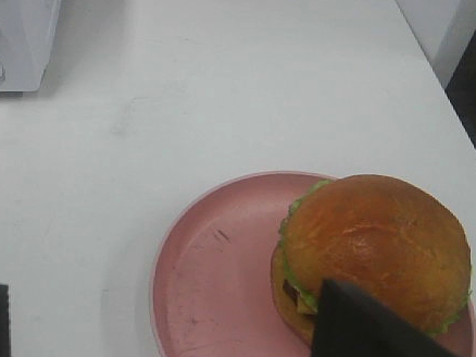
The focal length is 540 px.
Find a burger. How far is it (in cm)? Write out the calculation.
Location: (376, 251)
Opposite edges: (272, 262), (469, 252)
Size in pixels = √((469 − 272)² + (262 − 252)²) = 197 px
Actual size ≈ 11.9 cm
Depth = focal length × actual size / size in pixels = 540 × 11.9 / 197 = 32.6 cm
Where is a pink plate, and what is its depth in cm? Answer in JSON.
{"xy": [211, 321], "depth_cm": 37.3}
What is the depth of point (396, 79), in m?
0.545
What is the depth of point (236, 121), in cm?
51.0
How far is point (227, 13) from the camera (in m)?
0.627
